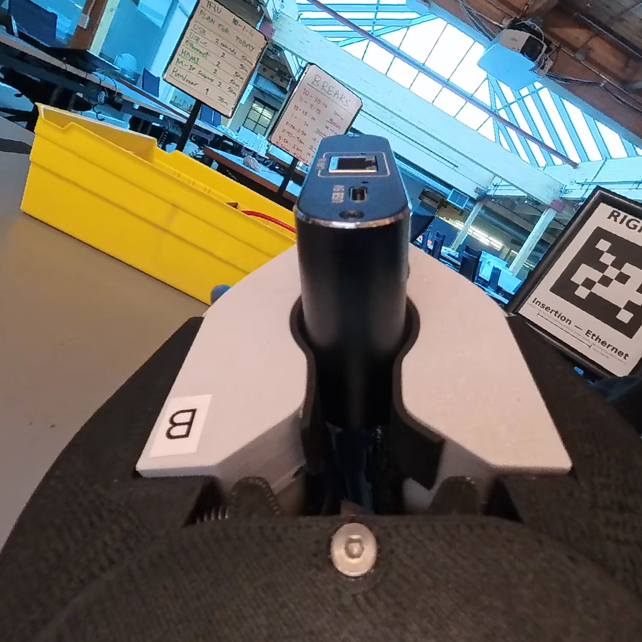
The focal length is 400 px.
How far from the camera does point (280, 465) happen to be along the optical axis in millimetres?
75

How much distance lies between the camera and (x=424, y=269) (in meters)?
0.108

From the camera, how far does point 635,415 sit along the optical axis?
294mm

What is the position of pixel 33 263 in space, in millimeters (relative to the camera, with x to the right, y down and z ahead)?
(-222, -48, 331)

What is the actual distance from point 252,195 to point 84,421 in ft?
1.337

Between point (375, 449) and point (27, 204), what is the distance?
1.435ft

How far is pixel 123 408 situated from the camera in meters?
0.078

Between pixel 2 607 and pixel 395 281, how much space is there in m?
0.070

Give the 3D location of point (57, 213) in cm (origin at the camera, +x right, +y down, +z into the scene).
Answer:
(-24.8, -10.6, 39.6)

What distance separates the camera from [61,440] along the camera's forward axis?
20.6 cm

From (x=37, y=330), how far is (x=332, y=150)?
24.8cm

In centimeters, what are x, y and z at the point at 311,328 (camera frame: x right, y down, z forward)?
(-0.1, 0.1, 8.6)

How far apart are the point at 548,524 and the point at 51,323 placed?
0.997ft

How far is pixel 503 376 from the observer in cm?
7.6

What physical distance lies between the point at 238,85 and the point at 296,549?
1634mm

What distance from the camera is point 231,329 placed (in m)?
0.093

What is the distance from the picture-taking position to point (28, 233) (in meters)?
0.373

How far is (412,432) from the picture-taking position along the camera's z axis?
0.072 meters
